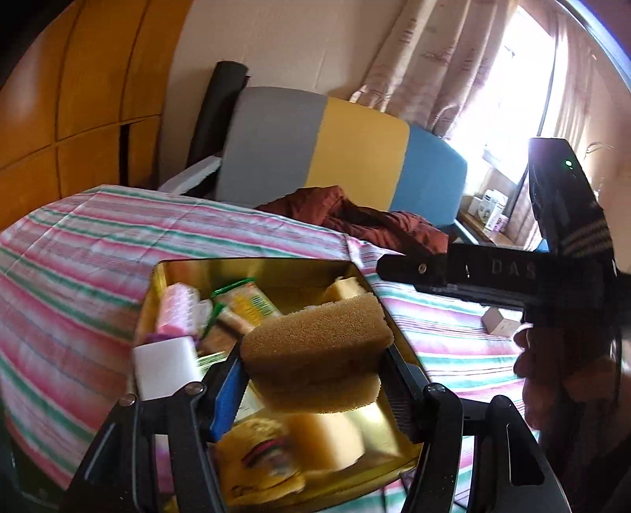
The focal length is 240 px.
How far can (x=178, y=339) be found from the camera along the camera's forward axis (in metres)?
0.183

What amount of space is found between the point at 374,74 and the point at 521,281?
127.0 cm

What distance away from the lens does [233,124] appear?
82.9cm

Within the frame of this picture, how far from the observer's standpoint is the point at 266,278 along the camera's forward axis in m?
0.330

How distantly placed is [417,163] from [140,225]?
1.050 meters

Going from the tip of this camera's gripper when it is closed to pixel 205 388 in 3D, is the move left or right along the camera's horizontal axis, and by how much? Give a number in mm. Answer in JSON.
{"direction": "left", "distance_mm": 38}

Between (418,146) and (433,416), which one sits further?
(418,146)

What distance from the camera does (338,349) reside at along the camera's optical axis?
0.100m

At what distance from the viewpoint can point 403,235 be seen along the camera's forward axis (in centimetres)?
63.6

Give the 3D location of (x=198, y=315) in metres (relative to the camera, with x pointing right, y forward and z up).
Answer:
(-0.130, 0.248, -0.044)

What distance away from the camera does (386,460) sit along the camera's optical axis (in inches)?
7.36

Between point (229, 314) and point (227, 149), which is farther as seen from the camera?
point (227, 149)

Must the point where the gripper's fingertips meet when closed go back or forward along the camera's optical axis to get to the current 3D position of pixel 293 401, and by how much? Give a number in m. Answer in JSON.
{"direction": "back", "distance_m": 0.022}

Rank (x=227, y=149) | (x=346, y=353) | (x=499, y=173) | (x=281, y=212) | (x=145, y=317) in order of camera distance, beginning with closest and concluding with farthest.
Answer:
(x=346, y=353), (x=145, y=317), (x=281, y=212), (x=227, y=149), (x=499, y=173)

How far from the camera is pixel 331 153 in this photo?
2.951 feet

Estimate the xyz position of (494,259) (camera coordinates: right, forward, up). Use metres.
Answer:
(0.075, 0.080, 0.007)

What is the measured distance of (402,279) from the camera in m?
0.144

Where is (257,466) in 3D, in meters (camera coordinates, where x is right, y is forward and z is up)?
(-0.038, 0.122, -0.127)

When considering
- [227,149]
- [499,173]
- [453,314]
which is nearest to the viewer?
[453,314]

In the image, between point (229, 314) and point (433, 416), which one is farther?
point (229, 314)

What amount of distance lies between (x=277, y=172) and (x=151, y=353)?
35.78 inches

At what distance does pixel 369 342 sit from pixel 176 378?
0.162 meters

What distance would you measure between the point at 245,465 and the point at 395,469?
0.154 metres

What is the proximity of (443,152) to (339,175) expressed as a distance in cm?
53.2

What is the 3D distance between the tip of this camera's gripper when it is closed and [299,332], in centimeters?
2.6

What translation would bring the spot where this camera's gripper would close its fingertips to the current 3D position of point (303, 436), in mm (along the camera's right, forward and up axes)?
(-7, 10, -75)

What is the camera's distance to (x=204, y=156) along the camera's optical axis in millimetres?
923
